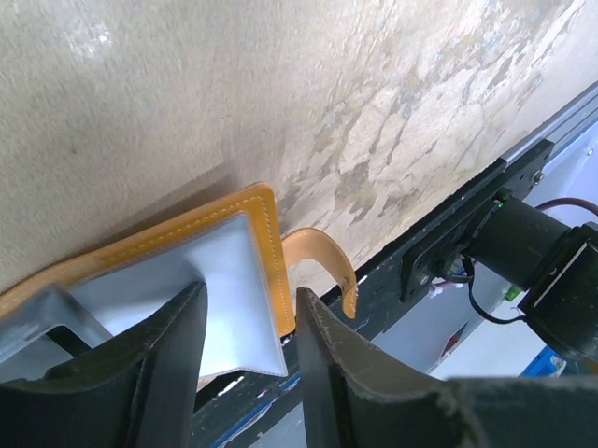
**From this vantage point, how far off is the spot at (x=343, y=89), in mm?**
161mm

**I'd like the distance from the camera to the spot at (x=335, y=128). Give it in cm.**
17.3cm

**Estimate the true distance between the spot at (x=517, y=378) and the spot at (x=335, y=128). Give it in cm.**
14.8cm

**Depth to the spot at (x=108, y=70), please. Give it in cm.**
9.7cm

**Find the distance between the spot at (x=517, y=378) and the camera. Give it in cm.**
3.4cm

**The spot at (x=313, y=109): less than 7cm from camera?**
no

